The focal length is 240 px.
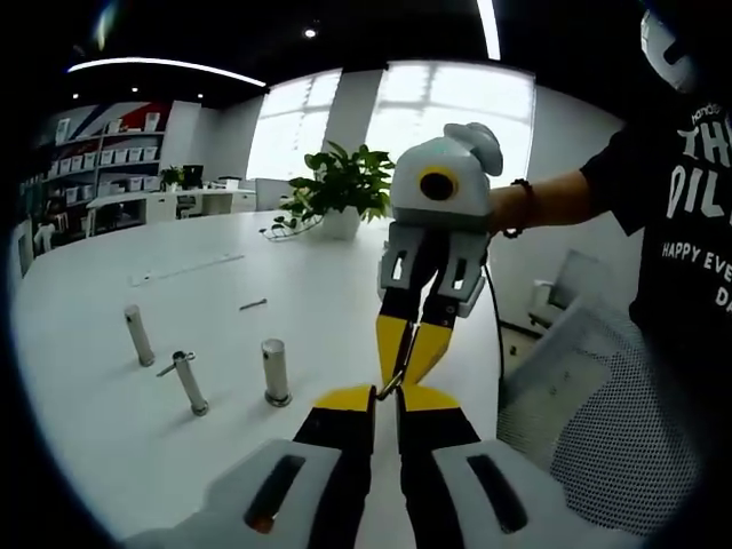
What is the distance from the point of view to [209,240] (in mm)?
576

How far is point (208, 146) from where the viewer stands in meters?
4.030

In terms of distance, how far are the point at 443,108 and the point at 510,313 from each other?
2.389 metres

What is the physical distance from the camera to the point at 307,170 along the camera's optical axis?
317.7 cm

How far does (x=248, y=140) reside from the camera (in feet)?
11.948

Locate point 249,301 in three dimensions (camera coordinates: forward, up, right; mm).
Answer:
(343, -37, -207)

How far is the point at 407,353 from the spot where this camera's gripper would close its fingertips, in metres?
0.040

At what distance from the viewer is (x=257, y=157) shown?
362.6 centimetres

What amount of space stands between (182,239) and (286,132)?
12.015 feet

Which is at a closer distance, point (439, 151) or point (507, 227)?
point (439, 151)

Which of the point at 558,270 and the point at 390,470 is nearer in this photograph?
the point at 390,470

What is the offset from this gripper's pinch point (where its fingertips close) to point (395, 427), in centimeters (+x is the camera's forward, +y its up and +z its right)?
(7.9, -7.9, 1.0)

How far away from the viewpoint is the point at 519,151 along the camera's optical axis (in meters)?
1.945

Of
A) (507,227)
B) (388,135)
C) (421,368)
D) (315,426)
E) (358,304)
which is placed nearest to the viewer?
(315,426)

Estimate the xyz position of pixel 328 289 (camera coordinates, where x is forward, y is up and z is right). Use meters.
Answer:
(0.451, -0.022, -0.098)

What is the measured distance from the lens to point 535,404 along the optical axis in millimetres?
213

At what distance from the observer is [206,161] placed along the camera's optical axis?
13.603 ft

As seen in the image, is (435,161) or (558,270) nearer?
(435,161)

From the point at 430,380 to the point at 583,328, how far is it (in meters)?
0.199

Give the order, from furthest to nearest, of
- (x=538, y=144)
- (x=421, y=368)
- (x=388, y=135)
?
(x=388, y=135) → (x=538, y=144) → (x=421, y=368)

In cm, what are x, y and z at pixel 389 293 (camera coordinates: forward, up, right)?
(16.6, -1.0, 0.6)

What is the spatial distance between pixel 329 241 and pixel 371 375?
2.021ft

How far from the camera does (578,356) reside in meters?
0.198

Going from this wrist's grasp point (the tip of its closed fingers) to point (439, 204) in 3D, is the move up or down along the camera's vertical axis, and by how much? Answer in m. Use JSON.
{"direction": "up", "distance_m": 0.109}

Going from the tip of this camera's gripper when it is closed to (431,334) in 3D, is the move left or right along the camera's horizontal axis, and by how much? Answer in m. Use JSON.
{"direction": "right", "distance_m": 0.028}

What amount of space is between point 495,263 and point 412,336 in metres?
2.449

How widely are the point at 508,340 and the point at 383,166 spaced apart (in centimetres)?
203.2
